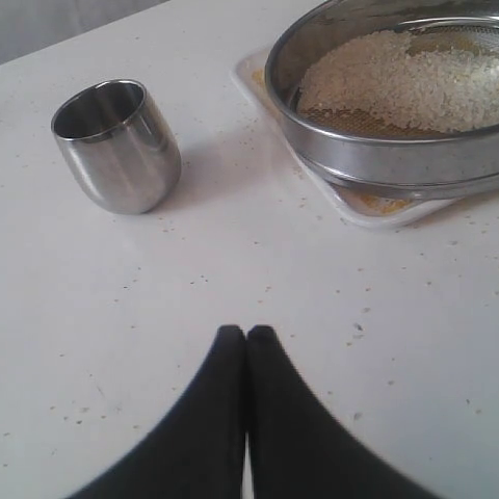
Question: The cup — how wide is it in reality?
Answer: 7.1 cm

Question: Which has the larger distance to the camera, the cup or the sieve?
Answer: Probably the cup.

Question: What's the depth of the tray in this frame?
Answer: It's roughly 31.9 cm from the lens.

